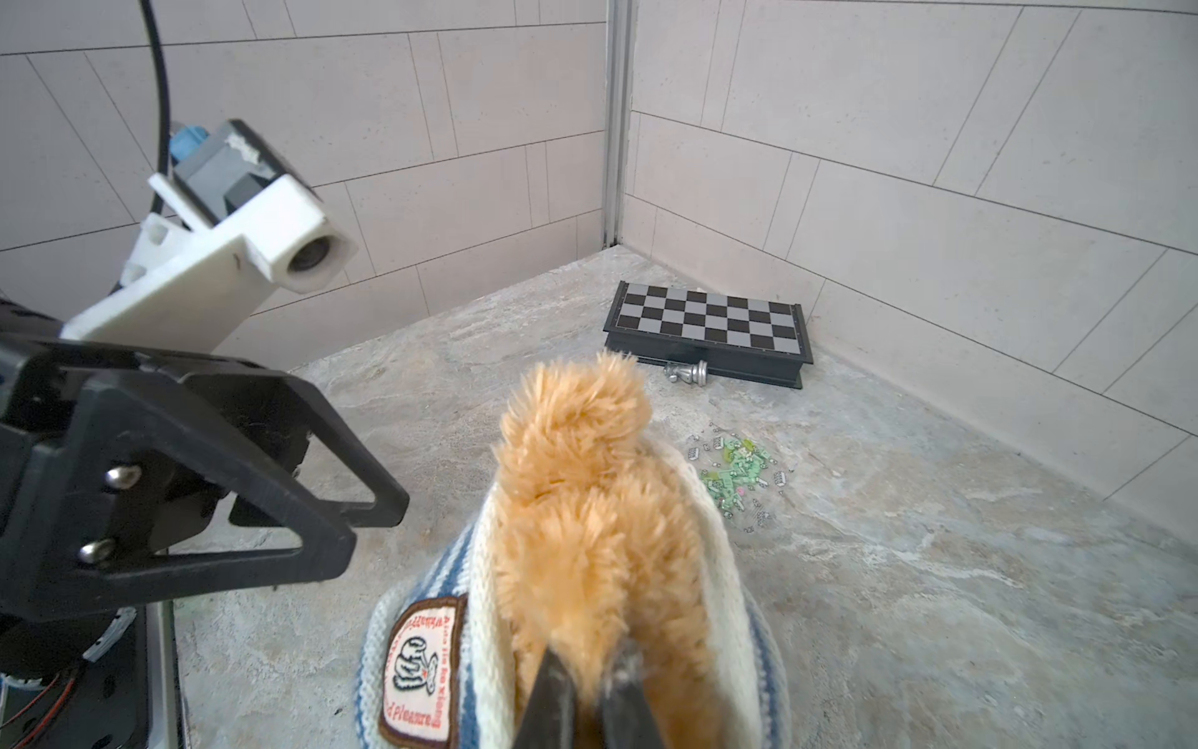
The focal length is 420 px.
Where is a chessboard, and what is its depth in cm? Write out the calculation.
Location: (684, 326)
Opposite edges: (608, 314), (810, 348)
Apparent span = sqrt((810 - 608)^2 + (348 - 314)^2) = 205 px
Physical span: about 24.7 cm
Distance = focal length * physical span / apparent span = 420 * 24.7 / 205 = 50.6 cm
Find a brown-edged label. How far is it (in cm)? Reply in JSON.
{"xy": [418, 721], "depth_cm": 10.2}
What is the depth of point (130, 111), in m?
0.40
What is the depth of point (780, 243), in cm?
58.5
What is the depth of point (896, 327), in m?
0.51
